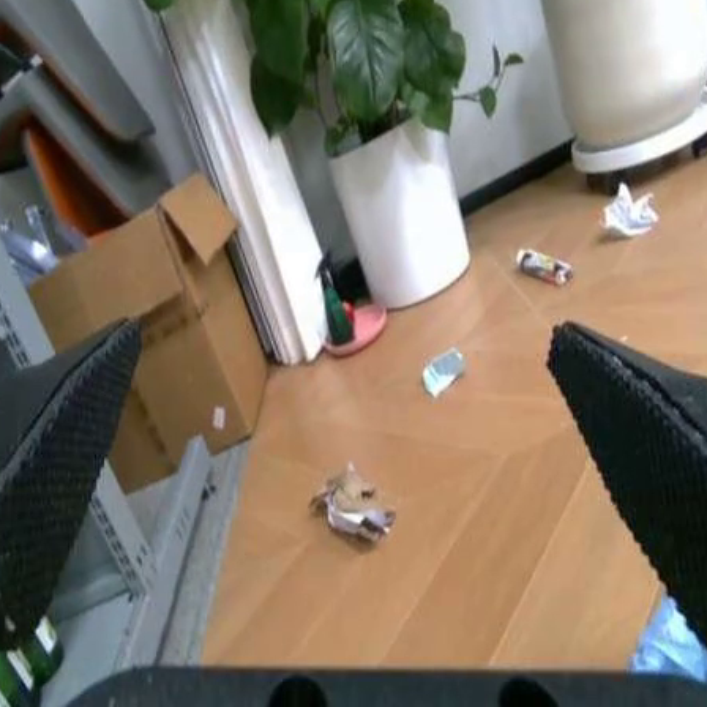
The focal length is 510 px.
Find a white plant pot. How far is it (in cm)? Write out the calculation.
Position in the image: (393, 182)
Endpoints: (350, 233), (457, 197)
Size in the image = √((457 - 350)² + (233 - 197)²) = 113 px
True size ≈ 32.6 cm
Distance = focal length · true size / size in the image = 510 · 32.6 / 113 = 147.1 cm
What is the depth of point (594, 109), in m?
1.462
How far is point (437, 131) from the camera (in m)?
1.378
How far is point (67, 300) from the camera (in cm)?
125.6
